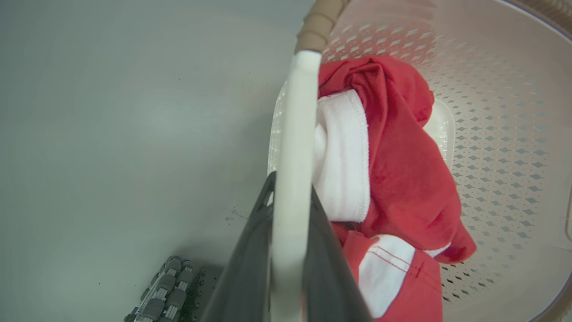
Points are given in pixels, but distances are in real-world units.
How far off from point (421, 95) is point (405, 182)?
0.237ft

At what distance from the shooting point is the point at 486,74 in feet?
0.605

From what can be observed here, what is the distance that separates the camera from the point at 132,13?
278mm

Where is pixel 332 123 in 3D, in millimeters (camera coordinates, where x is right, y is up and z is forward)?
(27, 27, 124)

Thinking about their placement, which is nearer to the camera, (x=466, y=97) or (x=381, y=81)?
(x=381, y=81)

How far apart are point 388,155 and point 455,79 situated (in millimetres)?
147

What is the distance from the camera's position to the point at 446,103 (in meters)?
0.242

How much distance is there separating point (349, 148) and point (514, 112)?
0.195 m

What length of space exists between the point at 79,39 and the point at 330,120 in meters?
0.353

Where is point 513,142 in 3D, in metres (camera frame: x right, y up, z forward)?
(0.220, 0.028, 0.202)

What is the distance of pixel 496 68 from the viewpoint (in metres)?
0.175

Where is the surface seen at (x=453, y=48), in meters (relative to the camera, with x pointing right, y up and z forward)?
(0.133, 0.098, 0.167)

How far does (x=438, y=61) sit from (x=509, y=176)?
13.7 cm

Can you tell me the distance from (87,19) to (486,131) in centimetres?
49.1

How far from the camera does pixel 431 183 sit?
125 mm

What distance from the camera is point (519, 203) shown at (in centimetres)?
20.3

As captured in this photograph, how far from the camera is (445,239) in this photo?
0.442 feet

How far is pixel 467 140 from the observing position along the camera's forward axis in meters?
0.241

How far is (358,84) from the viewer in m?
0.133

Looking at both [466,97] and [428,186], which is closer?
[428,186]
